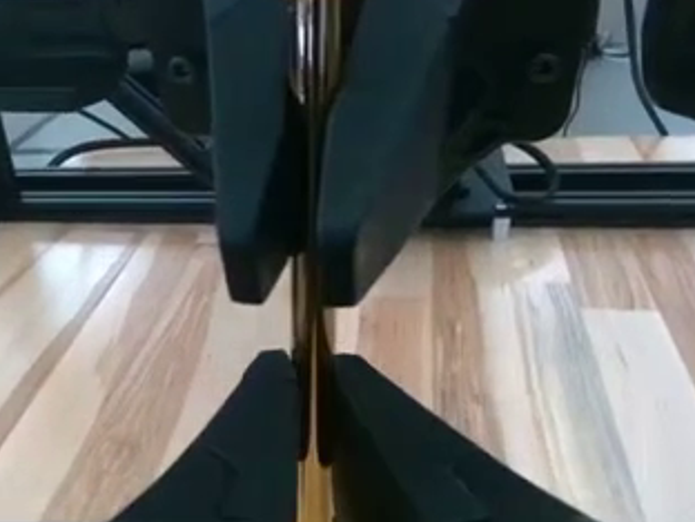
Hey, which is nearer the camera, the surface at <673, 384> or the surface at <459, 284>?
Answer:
the surface at <673, 384>
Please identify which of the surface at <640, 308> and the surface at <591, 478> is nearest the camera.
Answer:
the surface at <591, 478>
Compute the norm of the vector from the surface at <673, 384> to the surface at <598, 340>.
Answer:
roughly 4.5 cm
